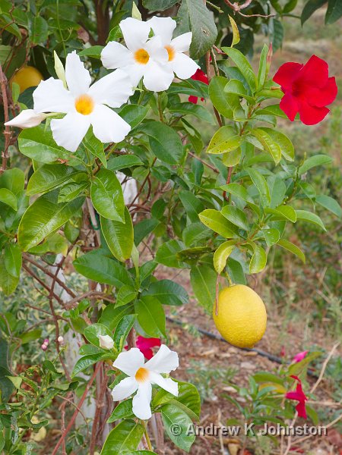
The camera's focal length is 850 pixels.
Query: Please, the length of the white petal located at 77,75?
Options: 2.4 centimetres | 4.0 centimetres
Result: 4.0 centimetres
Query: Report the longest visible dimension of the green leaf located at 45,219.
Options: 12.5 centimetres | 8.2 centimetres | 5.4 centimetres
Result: 8.2 centimetres
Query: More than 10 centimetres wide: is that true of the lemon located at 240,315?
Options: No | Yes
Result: No
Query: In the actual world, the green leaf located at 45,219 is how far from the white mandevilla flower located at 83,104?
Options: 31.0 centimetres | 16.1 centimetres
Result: 16.1 centimetres
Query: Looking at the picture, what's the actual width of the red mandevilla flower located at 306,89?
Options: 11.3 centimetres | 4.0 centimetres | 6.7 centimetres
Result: 6.7 centimetres
